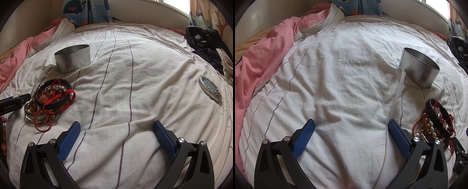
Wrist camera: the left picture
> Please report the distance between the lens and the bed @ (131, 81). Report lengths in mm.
roughly 164 millimeters
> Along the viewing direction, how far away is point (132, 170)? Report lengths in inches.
roughly 2.5 inches
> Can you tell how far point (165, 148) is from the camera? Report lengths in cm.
roughly 7.1 centimeters
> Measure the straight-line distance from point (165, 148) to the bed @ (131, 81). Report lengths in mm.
roughly 126 millimeters
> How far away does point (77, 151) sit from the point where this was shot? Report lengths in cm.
roughly 7.5 centimeters
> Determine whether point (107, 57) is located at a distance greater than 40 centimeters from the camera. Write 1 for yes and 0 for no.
0
